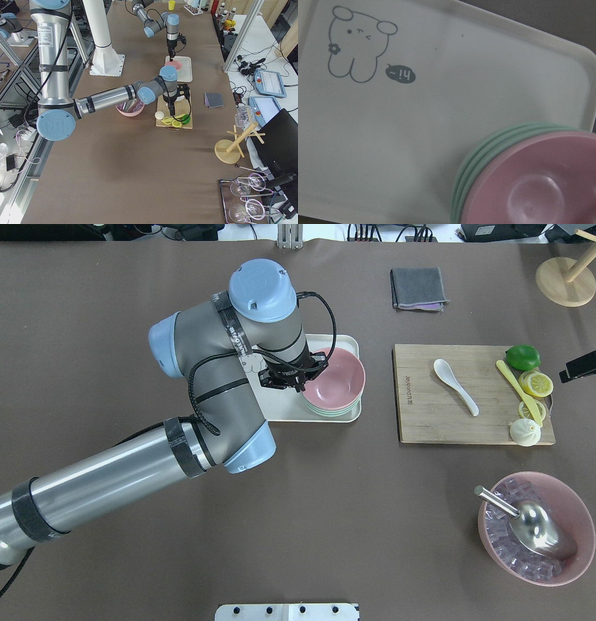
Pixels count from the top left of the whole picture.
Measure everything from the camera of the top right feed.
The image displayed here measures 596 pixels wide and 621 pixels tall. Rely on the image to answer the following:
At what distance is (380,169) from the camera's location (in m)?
0.231

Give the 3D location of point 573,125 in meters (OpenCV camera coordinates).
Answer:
(0.134, 0.015, 0.269)

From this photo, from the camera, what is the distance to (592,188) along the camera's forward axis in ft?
0.665

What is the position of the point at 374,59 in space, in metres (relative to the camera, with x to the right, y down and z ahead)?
(-0.067, -0.048, 0.229)

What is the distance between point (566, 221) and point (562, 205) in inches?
0.53

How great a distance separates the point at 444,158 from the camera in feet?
0.795

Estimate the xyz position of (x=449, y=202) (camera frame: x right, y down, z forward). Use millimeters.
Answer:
(2, 88, 244)

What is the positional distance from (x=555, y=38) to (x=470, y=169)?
16.4cm

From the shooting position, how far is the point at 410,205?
23.7 centimetres

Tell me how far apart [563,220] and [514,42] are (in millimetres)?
170

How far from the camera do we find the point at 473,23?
0.244m

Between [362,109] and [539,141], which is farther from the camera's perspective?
[362,109]

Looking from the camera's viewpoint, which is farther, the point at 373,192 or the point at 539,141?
the point at 373,192

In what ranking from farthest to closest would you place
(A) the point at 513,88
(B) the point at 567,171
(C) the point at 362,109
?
(A) the point at 513,88, (C) the point at 362,109, (B) the point at 567,171

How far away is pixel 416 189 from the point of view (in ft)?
0.781

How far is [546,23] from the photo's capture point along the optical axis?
26.2 centimetres

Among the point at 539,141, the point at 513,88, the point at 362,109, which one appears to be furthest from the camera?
the point at 513,88

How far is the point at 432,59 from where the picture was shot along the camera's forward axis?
0.782 ft

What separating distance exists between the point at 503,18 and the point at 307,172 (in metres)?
0.231

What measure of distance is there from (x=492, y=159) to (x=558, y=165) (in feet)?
0.215

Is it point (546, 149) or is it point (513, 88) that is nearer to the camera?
point (546, 149)

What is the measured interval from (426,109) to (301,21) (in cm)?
13.3

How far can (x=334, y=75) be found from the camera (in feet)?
0.730
